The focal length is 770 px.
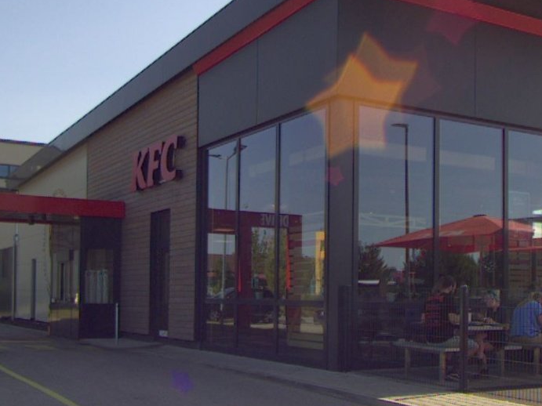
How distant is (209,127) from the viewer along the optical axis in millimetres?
15810

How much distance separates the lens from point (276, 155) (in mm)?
13679

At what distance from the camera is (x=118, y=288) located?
20001mm

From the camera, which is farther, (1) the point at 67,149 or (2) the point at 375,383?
(1) the point at 67,149

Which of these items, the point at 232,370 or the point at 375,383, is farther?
the point at 232,370

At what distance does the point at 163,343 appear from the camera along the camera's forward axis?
15.7 metres

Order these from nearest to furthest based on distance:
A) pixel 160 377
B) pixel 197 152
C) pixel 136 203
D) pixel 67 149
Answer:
pixel 160 377
pixel 197 152
pixel 136 203
pixel 67 149

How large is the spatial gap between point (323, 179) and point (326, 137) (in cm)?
63

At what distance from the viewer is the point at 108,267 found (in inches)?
797

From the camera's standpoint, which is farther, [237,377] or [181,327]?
[181,327]

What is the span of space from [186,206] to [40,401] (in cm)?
821

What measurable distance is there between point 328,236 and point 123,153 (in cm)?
954

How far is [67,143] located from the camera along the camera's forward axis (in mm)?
24678

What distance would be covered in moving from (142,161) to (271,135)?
5.94 metres

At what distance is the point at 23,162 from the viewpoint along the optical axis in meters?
46.4

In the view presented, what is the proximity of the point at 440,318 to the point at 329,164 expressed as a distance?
2940 millimetres

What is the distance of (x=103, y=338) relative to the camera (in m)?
17.8

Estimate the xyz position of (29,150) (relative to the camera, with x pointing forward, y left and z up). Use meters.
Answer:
(46.61, 14.56, 3.01)

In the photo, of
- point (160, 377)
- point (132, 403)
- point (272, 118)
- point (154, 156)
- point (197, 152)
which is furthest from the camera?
point (154, 156)

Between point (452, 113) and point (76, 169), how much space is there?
14.1 metres

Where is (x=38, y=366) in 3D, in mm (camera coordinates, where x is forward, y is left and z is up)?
(11769, 3618, -2440)

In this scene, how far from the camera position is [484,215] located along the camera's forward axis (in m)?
17.9

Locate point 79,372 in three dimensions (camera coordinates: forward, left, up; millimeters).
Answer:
(10944, 2770, -2358)
